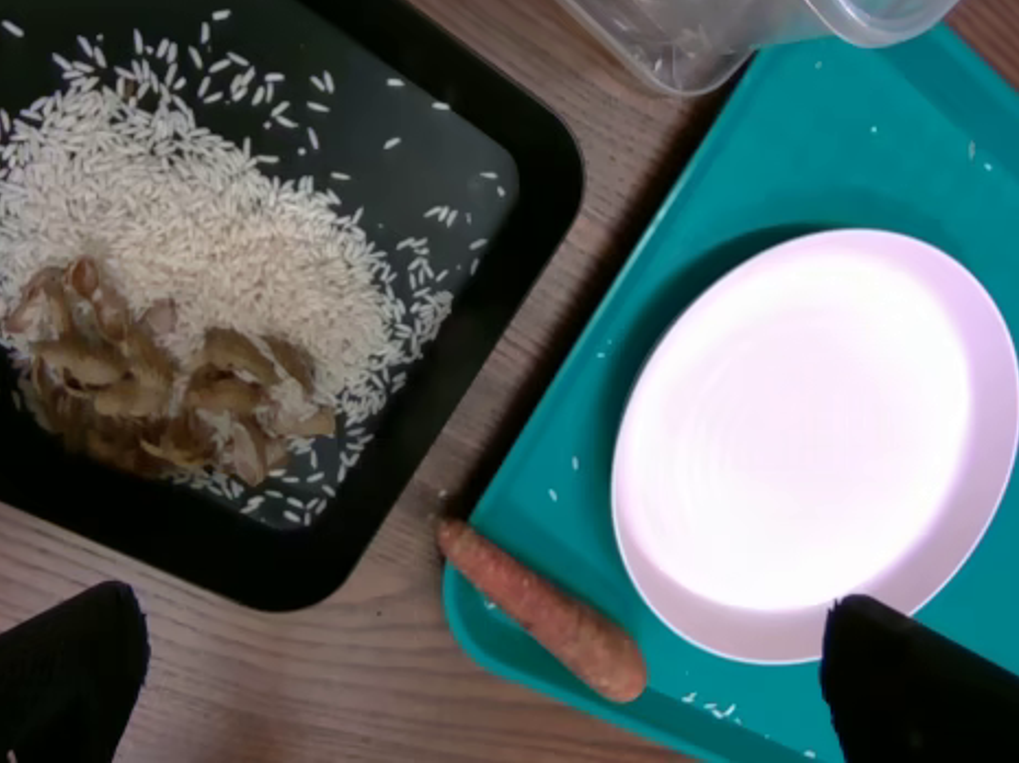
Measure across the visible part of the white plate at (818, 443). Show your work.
Physical size ~ 18.2 cm
Edge pixels: (619, 536), (1013, 348)
Size in the image = sqrt((1013 - 619)**2 + (536 - 348)**2) = 437 px
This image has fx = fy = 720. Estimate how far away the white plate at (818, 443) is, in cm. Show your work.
Distance = focal length * physical size / size in the image = 720 * 18.2 / 437 = 30.0 cm
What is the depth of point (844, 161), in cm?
28.3
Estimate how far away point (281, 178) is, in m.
0.241
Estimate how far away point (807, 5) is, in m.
0.190
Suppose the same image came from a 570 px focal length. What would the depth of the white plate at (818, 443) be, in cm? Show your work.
Distance = focal length * physical size / size in the image = 570 * 18.2 / 437 = 23.7 cm
